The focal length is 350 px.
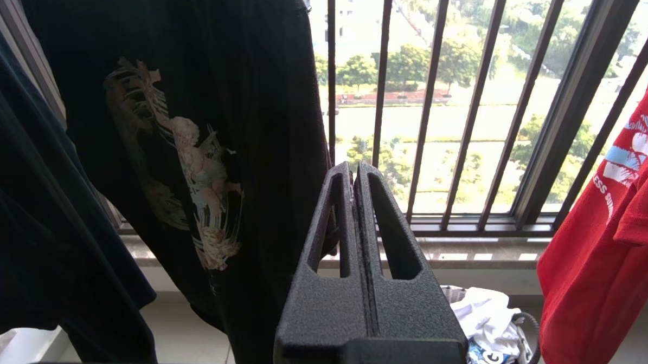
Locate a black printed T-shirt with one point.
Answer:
(191, 151)

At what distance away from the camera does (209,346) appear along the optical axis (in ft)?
4.10

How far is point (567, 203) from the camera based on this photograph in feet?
3.80

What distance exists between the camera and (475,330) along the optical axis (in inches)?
36.00

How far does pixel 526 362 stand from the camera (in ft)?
2.76

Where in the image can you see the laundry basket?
(527,335)

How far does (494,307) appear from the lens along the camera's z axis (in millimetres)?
943

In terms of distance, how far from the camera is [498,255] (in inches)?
47.34

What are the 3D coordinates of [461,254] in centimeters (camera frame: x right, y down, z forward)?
(47.2, 24.9, 121.3)

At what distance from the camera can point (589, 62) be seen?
3.002 feet

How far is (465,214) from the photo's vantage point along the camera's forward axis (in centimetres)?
124.2
